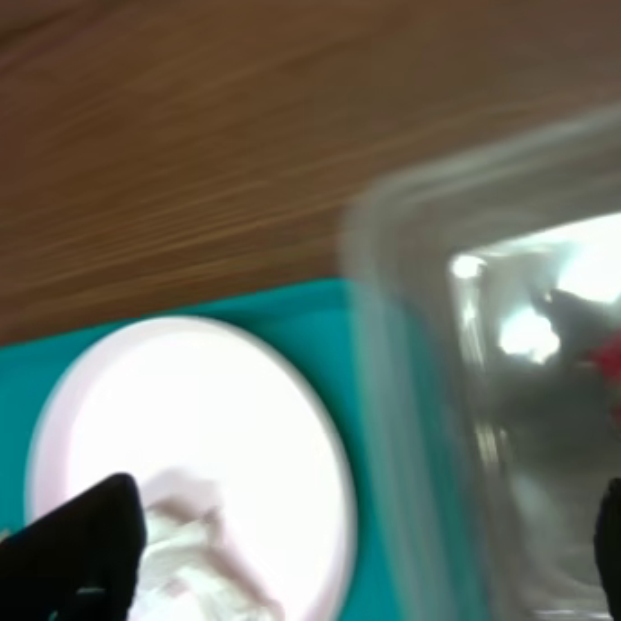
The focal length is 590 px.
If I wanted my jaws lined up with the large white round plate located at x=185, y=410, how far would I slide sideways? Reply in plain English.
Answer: Seen from the wrist camera, the large white round plate is offset from the fingertips by 9.3 cm to the left.
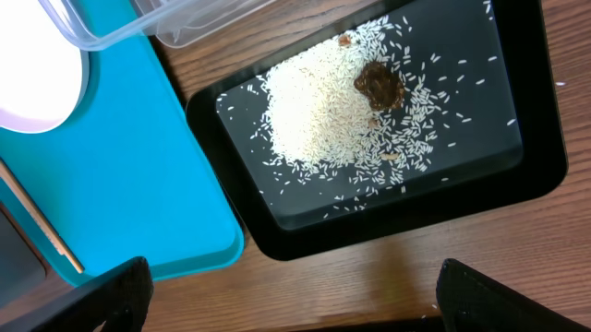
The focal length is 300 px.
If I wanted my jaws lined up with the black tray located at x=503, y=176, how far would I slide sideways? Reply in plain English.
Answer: Seen from the wrist camera, the black tray located at x=503, y=176 is offset from the fingertips by 19.0 cm to the right.
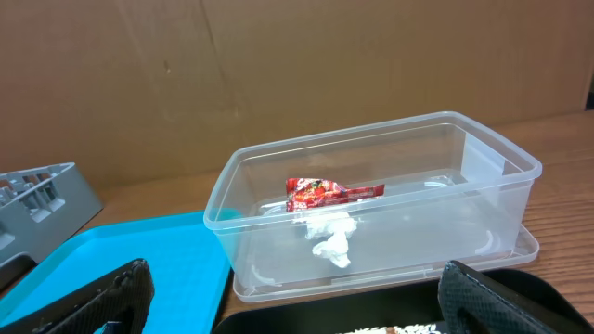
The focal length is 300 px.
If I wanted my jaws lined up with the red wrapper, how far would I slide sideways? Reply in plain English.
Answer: Seen from the wrist camera, the red wrapper is offset from the fingertips by 2.3 cm to the right.
